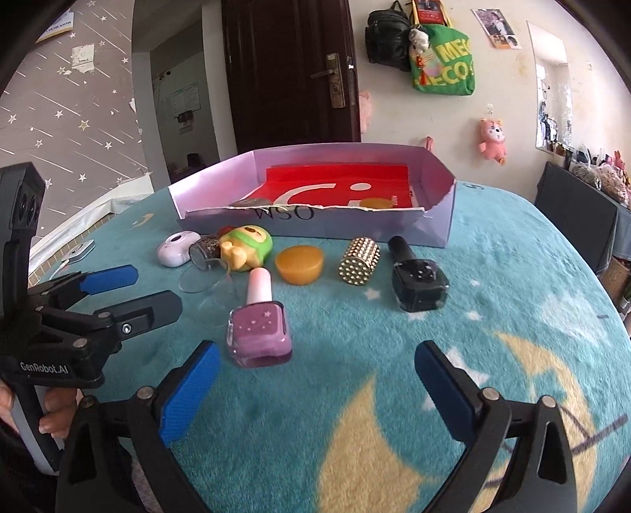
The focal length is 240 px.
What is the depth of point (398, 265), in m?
0.157
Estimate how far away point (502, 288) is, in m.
0.149
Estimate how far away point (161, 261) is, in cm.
21.4
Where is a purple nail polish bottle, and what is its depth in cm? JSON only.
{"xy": [259, 341], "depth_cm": 11.8}
